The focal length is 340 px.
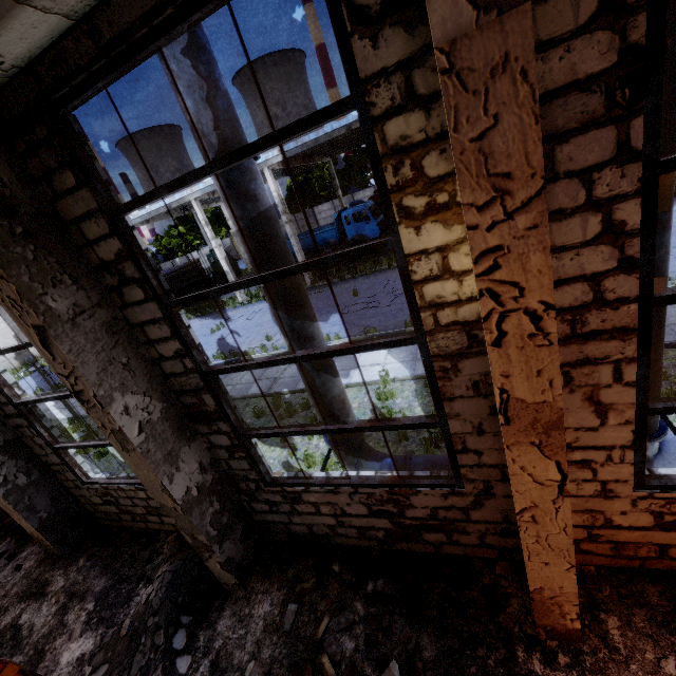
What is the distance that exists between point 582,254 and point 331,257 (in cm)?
198

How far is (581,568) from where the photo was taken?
4.07 metres

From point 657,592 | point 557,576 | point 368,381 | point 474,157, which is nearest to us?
point 474,157

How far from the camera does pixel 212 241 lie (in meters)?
24.1

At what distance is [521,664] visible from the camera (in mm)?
3572

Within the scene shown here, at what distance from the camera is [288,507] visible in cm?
523

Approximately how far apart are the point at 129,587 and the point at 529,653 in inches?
250

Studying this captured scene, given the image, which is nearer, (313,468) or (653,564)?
(653,564)

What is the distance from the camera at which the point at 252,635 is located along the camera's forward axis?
15.3ft

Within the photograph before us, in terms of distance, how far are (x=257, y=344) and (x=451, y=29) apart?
15488mm

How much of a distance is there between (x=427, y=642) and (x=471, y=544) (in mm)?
1220

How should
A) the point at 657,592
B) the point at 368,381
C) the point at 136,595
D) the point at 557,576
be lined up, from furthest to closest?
the point at 368,381
the point at 136,595
the point at 657,592
the point at 557,576

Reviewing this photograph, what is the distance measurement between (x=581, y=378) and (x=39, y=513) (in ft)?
30.7

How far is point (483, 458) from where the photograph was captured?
3.72 metres

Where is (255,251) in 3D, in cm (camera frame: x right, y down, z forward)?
(-107, -111, 437)

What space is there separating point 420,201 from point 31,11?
8.90ft

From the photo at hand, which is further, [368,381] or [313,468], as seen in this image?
[368,381]

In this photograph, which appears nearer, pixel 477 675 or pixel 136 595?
pixel 477 675

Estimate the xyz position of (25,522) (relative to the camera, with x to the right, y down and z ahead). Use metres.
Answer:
(-6.01, 3.55, 6.51)

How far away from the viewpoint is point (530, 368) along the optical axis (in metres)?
2.22

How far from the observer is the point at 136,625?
516 centimetres

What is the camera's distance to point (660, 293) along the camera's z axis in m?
2.57

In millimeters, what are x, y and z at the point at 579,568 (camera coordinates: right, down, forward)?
(2915, 2787, 4082)
